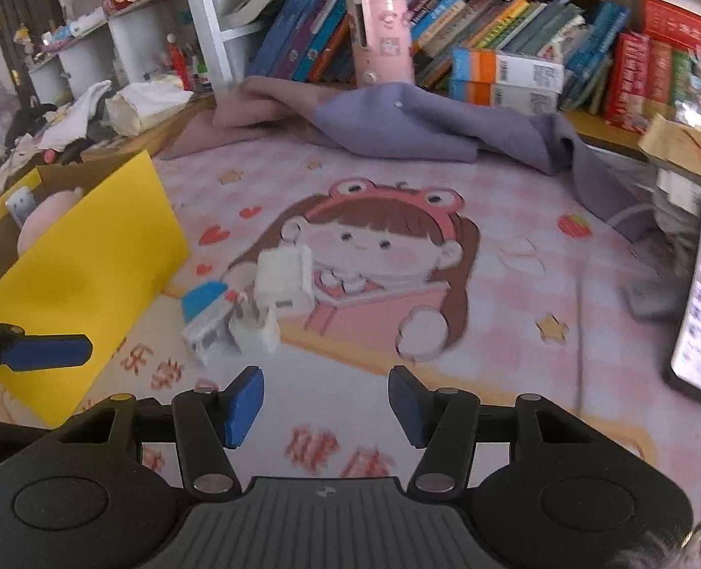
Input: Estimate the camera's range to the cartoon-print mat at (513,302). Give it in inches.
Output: approximately 10 in
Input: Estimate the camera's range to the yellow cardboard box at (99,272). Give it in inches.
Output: approximately 9 in
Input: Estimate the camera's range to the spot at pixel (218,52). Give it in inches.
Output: approximately 21 in
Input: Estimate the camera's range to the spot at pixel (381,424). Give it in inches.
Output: approximately 8 in
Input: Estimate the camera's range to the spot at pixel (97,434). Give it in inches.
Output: approximately 3 in
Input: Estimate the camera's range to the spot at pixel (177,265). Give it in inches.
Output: approximately 13 in
